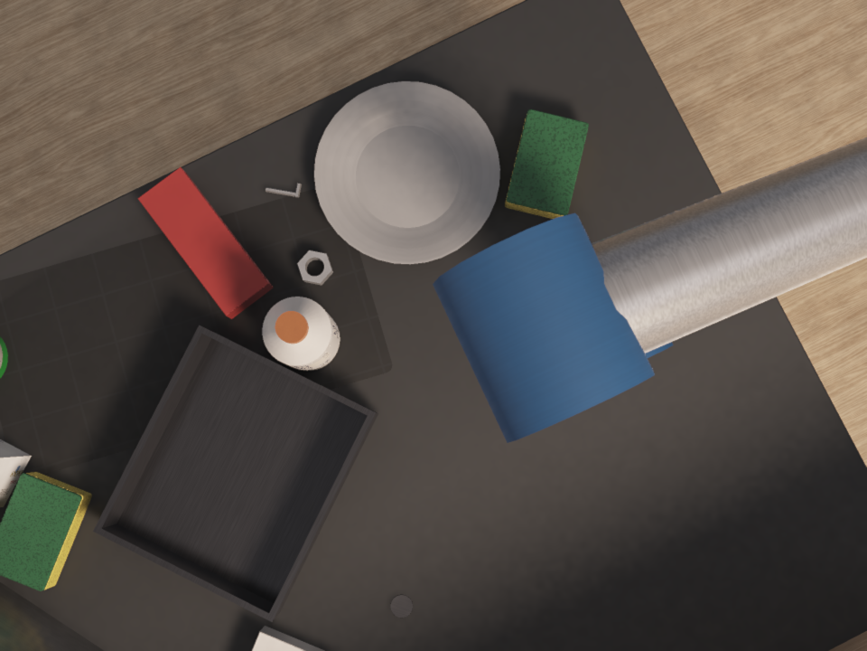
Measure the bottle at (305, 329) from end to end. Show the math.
Physical span ≈ 6.5 cm
Endpoints: (277, 358), (325, 310)
Span in the image = √((325 - 277)² + (358 - 310)²) = 68 px
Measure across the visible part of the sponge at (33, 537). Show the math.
Physical span ≈ 10.8 cm
Endpoints: (16, 581), (58, 480)
Span in the image = √((58 - 16)² + (581 - 480)²) = 109 px
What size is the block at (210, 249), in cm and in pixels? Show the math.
Physical span ≈ 15.9 cm
Endpoints: (160, 182), (251, 303)
Span in the image = √((251 - 160)² + (303 - 182)²) = 151 px
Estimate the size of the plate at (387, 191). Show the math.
Physical span ≈ 19.5 cm
Endpoints: (342, 237), (471, 108)
Span in the image = √((471 - 342)² + (237 - 108)²) = 182 px
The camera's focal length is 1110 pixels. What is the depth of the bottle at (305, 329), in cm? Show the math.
Distance = focal length · physical span / span in the image = 1110 · 6.5 / 68 = 106.1 cm
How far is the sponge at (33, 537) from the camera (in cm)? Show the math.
Distance = focal length · physical span / span in the image = 1110 · 10.8 / 109 = 110.0 cm
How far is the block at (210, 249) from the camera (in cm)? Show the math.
Distance = focal length · physical span / span in the image = 1110 · 15.9 / 151 = 116.9 cm
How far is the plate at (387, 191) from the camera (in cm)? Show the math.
Distance = focal length · physical span / span in the image = 1110 · 19.5 / 182 = 118.9 cm
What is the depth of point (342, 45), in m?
2.06
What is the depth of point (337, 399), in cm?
111.8
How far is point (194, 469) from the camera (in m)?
1.17
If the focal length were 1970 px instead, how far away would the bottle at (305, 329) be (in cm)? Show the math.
Distance = focal length · physical span / span in the image = 1970 · 6.5 / 68 = 188.3 cm
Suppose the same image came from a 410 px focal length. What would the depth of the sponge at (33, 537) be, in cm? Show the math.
Distance = focal length · physical span / span in the image = 410 · 10.8 / 109 = 40.6 cm
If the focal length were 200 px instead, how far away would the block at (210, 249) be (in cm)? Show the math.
Distance = focal length · physical span / span in the image = 200 · 15.9 / 151 = 21.1 cm
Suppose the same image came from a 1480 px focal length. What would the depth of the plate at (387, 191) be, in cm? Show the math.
Distance = focal length · physical span / span in the image = 1480 · 19.5 / 182 = 158.6 cm
